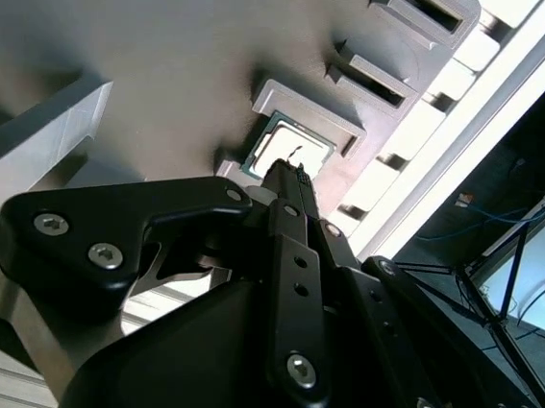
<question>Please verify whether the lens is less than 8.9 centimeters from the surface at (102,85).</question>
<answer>no</answer>
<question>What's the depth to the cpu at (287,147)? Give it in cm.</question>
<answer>19.5 centimeters</answer>
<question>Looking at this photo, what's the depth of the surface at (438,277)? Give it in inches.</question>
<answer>52.3 inches</answer>
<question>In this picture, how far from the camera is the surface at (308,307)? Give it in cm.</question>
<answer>8.0 centimeters</answer>
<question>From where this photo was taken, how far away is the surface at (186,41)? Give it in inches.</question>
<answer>7.1 inches</answer>
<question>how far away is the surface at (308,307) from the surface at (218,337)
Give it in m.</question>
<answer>0.020 meters</answer>
